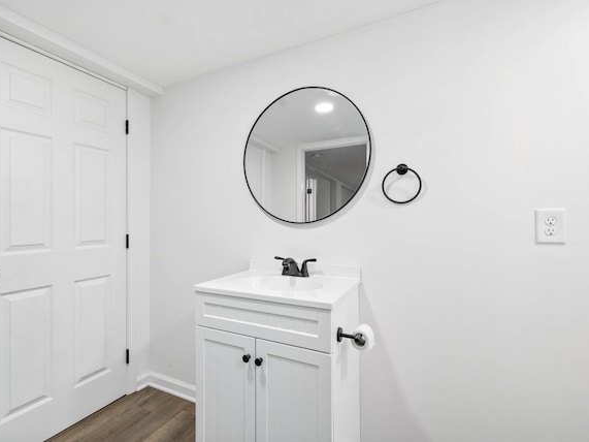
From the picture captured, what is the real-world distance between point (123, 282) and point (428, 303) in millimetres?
1916

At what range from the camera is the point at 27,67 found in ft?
5.22

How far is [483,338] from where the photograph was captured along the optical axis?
139cm

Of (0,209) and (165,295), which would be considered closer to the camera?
(0,209)

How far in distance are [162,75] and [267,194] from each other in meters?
1.13

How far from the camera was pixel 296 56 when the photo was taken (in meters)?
1.78

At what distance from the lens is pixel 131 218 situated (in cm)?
216

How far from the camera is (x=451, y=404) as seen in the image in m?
1.43

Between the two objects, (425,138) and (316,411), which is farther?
(425,138)

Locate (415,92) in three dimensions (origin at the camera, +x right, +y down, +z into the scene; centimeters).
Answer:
(57, -61, 151)

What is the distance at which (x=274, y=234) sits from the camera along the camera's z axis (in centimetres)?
183

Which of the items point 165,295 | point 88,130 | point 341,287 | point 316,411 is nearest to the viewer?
point 316,411

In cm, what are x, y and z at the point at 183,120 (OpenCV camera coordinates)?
(-79, -71, 217)

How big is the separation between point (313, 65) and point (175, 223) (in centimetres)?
137

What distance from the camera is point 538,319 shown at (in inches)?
51.8

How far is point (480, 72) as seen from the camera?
1397mm

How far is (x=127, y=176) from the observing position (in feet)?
7.01

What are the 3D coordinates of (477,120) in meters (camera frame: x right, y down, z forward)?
(0.80, -0.44, 1.40)

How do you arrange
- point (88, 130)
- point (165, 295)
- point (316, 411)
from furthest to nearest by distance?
point (165, 295) > point (88, 130) > point (316, 411)

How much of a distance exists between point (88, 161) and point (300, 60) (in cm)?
143

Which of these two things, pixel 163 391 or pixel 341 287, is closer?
pixel 341 287

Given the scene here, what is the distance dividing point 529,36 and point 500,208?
71cm

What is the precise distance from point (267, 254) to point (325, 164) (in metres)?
0.62
